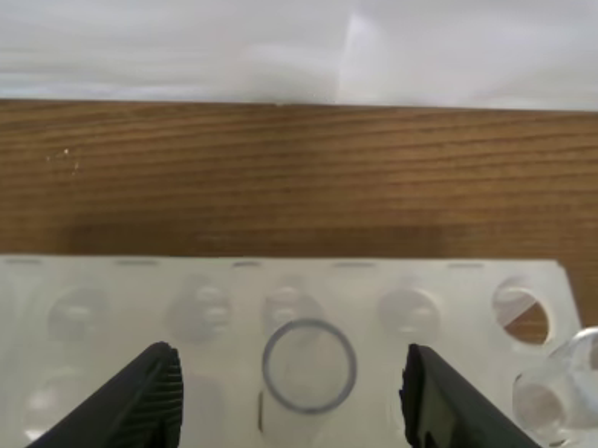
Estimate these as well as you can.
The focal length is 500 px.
> What depth would a depth sensor at the camera report for the single tube seen at (x=311, y=364)?
around 129 millimeters
> Quick one: depth of the point at (x=516, y=315)?
around 142 millimeters
> Estimate the camera's range to the point at (x=354, y=253).
around 243 millimeters
